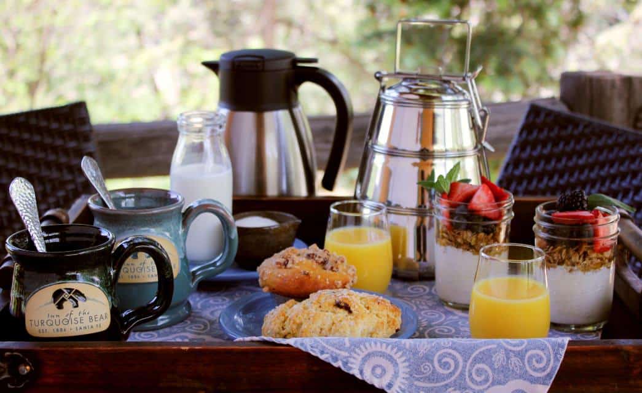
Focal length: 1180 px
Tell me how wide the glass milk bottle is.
It's about 6.2 centimetres across.
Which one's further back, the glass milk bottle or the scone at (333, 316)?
That's the glass milk bottle.
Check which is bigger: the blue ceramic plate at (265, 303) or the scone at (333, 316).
Larger one: the blue ceramic plate.
